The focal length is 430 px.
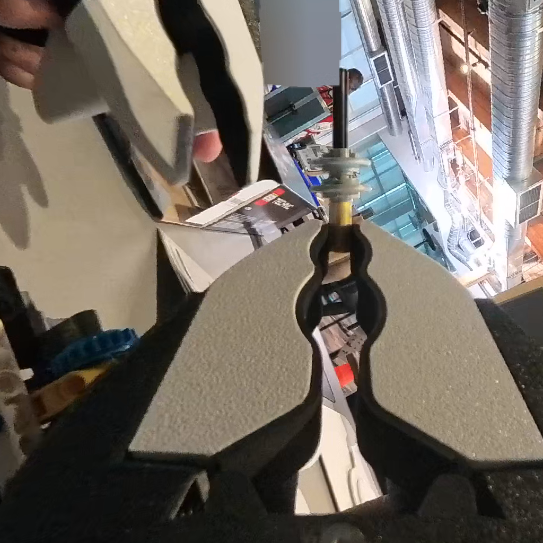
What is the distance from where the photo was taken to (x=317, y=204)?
659mm

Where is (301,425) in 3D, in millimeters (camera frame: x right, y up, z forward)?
(6, -25, 71)

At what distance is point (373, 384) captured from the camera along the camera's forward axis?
7.4cm

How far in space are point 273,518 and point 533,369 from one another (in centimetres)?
5.2

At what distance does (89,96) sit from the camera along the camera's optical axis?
0.15m

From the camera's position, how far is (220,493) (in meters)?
0.06

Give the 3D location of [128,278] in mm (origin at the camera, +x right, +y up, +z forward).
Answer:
(-80, -3, 273)

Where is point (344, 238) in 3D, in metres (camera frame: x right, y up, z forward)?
(0.023, 0.010, 0.124)

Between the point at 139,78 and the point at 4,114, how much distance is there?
15.2cm

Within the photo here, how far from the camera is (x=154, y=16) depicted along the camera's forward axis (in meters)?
0.14

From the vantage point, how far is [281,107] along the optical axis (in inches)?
83.05

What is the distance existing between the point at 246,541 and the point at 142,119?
0.12 metres

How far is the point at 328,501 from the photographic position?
37.3 cm

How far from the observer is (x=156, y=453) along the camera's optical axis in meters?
0.07

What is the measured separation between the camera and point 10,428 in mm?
115
